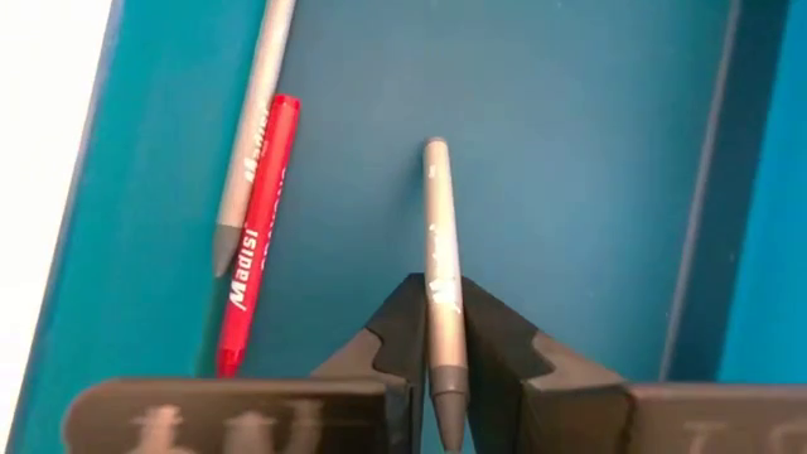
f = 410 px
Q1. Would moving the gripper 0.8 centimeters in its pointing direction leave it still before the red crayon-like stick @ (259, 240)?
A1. Yes.

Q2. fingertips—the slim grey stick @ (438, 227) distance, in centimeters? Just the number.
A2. 1.9

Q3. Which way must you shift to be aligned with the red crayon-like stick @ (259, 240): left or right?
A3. left

